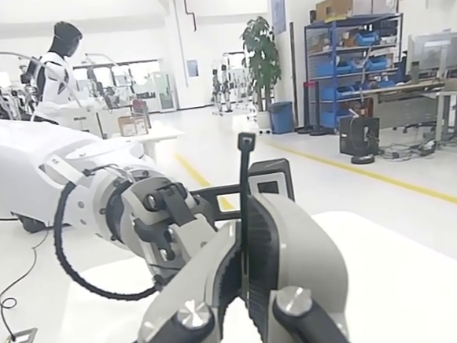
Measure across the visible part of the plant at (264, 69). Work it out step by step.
True size ≈ 119.1 cm
Opposite edges: (254, 19), (271, 98)
Apparent size = √((271 - 254)² + (98 - 19)²) = 81 px
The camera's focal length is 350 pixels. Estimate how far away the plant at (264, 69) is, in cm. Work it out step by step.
Depth = focal length · true size / apparent size = 350 · 119.1 / 81 = 514.6 cm
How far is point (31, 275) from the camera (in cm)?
214.0
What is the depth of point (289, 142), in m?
4.85
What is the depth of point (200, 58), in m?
6.58
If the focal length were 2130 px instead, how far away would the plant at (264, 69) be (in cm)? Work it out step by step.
Depth = focal length · true size / apparent size = 2130 · 119.1 / 81 = 3131.9 cm
